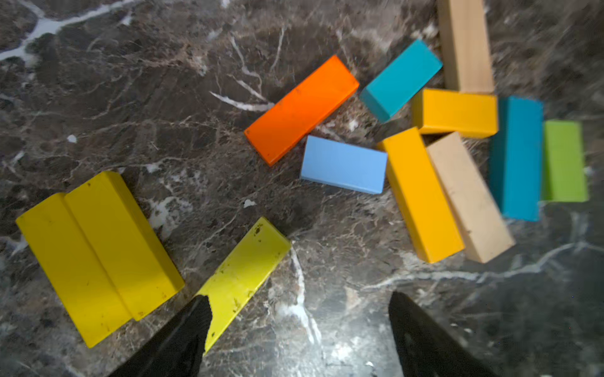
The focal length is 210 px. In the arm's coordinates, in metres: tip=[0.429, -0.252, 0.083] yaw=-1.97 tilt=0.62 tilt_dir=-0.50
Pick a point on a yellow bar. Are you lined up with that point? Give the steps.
Yellow bar: at (237, 278)
Spot straight below the gripper: (290, 268)
Error right in the image ~ -0.036 m
Error up in the image ~ -0.003 m
Image right, in the arm's axes = (cos(yaw), sin(yaw)) = (cos(-1.97), sin(-1.97)) = (-0.389, -0.921)
Image up, in the arm's axes = (-sin(yaw), cos(yaw)) = (0.921, -0.389)
Move = error right * image right + error up * image up = -0.036 * (-0.389, -0.921) + (-0.003) * (0.921, -0.389) = (0.011, 0.034) m
Goal = tip + move = (0.429, -0.252) + (0.011, 0.034) = (0.440, -0.218) m
Length of the move = sqrt(0.011**2 + 0.034**2) = 0.036 m
Lined up (within 0.02 m)? 0.036 >= 0.02, so no
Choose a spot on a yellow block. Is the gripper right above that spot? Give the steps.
Yellow block: at (418, 193)
Spot straight below the gripper: (290, 268)
Error right in the image ~ 0.092 m
Error up in the image ~ 0.051 m
Image right, in the arm's axes = (cos(yaw), sin(yaw)) = (cos(-1.97), sin(-1.97)) = (-0.389, -0.921)
Image up, in the arm's axes = (-sin(yaw), cos(yaw)) = (0.921, -0.389)
Move = error right * image right + error up * image up = 0.092 * (-0.389, -0.921) + 0.051 * (0.921, -0.389) = (0.011, -0.105) m
Goal = tip + move = (0.429, -0.252) + (0.011, -0.105) = (0.440, -0.357) m
Length of the move = sqrt(0.011**2 + (-0.105)**2) = 0.106 m
Lined up (within 0.02 m)? 0.106 >= 0.02, so no
